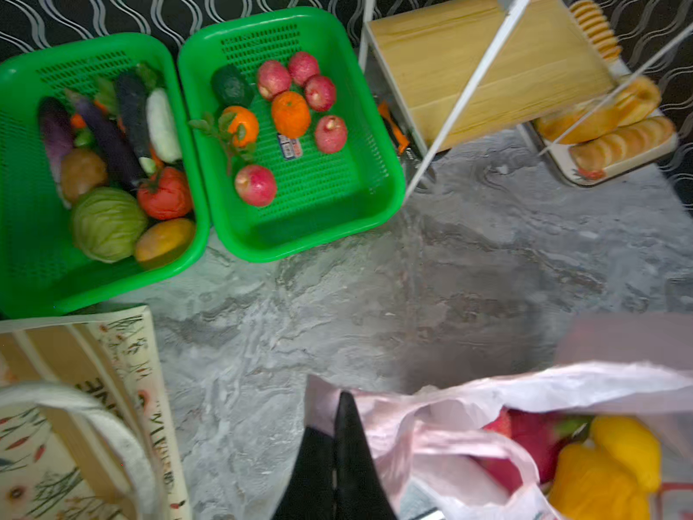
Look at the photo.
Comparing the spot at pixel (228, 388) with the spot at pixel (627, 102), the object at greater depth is the spot at pixel (627, 102).
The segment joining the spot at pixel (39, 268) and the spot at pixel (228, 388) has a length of 11.7 inches.
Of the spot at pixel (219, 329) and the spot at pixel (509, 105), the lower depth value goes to the spot at pixel (509, 105).
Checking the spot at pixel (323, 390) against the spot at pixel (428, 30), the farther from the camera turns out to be the spot at pixel (428, 30).
